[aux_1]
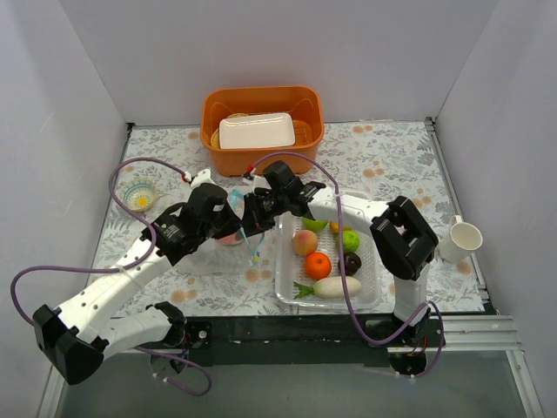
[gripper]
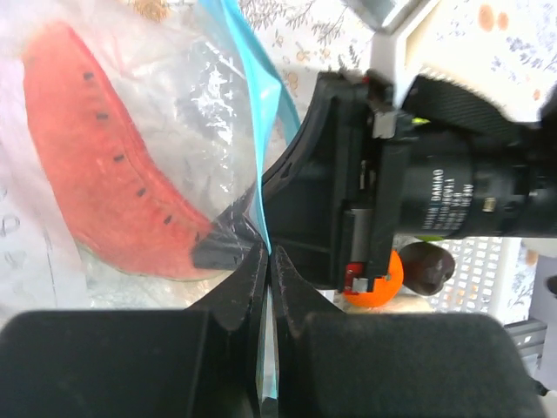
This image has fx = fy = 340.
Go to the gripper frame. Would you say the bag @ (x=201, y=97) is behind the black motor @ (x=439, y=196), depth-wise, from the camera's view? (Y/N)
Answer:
Y
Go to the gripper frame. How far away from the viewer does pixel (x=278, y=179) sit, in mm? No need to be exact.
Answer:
The depth is 162 millimeters.
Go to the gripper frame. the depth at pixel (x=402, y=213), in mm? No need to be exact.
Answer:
The camera is 151 millimeters from pixel (x=402, y=213).
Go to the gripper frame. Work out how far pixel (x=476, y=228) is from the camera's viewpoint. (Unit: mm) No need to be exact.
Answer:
155 millimeters or so.
